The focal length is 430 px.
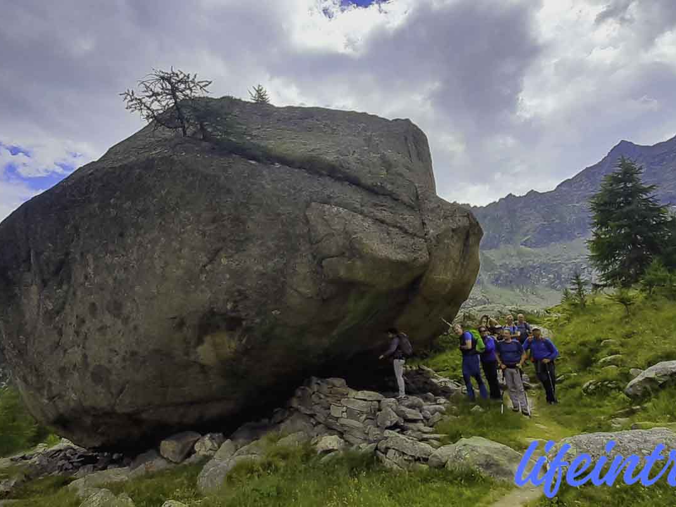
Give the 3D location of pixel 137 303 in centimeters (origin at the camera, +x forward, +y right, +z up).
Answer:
(1382, -667, -166)

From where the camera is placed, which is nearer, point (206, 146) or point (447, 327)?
point (206, 146)

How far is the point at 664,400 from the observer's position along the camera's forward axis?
1275 centimetres

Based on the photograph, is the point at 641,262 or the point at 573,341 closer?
the point at 573,341

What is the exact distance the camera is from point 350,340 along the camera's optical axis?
15818 mm

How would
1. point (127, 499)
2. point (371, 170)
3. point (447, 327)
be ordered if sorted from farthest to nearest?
point (447, 327) → point (371, 170) → point (127, 499)

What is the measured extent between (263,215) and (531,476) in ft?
33.3

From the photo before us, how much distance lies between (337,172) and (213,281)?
6244mm

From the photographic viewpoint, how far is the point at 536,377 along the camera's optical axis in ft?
68.0

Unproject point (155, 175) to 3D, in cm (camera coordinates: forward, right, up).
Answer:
(1511, -662, 281)

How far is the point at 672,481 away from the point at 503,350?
6867 mm

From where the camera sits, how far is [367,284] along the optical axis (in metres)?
14.2

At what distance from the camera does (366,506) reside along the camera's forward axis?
338 inches

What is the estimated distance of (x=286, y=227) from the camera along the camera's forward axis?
14136 millimetres

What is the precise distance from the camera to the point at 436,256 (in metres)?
15.7

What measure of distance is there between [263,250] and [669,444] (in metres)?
11.1

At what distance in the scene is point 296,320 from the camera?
45.7 feet

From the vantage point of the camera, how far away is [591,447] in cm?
963

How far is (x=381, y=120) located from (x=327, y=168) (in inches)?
248

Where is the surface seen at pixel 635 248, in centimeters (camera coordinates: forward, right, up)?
(3059, 2018, 34)

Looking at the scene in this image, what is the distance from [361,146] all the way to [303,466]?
1235 cm

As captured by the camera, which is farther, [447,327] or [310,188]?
[447,327]

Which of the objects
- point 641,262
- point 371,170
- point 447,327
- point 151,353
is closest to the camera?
point 151,353
